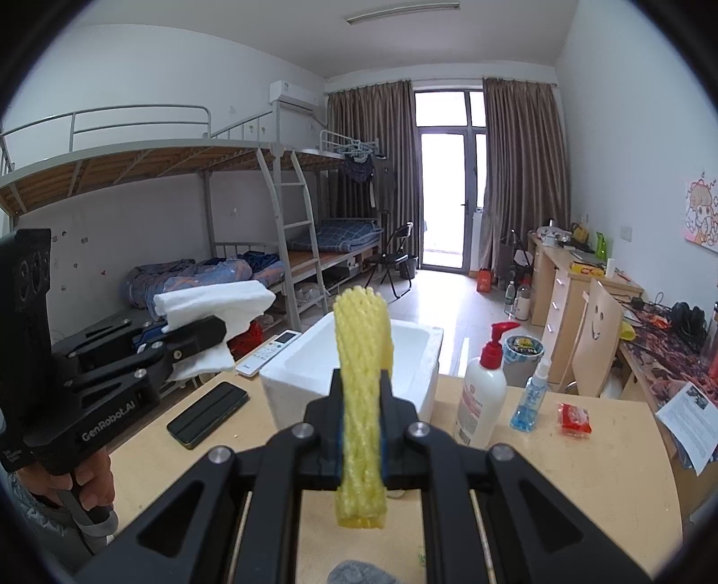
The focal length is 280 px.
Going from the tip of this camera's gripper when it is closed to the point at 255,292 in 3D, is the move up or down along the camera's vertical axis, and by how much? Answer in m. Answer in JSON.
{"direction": "up", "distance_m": 0.047}

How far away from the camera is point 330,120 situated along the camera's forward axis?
3425mm

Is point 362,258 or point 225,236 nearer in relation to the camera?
point 225,236

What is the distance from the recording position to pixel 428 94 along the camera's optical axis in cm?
287.2

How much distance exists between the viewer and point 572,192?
2.313 metres

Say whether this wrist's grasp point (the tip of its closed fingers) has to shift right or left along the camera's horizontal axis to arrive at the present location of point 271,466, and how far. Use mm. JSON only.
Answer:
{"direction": "left", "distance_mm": 25}

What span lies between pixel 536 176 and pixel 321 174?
2991mm

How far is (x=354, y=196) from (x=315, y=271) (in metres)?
2.008

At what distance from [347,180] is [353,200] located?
31.6 cm

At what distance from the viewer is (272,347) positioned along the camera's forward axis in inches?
23.54

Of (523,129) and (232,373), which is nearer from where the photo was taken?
(232,373)

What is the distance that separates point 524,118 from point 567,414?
3.598 m

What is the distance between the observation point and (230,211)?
8.297 ft

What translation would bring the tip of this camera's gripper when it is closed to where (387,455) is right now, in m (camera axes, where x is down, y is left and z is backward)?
(0.006, -0.007, 0.059)

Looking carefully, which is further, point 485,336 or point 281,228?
point 485,336

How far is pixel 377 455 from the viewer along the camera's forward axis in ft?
0.239

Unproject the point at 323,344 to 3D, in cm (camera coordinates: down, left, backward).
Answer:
(5.2, 4.9, -37.3)

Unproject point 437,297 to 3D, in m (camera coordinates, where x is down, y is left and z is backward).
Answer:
(-0.091, -0.836, -2.868)

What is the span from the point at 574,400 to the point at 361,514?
0.535 metres

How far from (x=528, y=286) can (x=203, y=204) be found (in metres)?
3.267

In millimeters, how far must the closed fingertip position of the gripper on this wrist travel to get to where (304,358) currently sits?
219

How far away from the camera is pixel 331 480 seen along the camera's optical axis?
65 millimetres

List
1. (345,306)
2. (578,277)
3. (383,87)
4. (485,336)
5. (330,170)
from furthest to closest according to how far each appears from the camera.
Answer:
(330,170)
(383,87)
(485,336)
(578,277)
(345,306)

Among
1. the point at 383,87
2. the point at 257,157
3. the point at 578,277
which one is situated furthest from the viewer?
the point at 383,87

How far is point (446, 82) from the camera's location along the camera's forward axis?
2633 millimetres

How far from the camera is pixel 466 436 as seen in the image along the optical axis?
0.325 metres

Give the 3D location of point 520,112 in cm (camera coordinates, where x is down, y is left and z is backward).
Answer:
(-237.7, -198.0, -232.2)
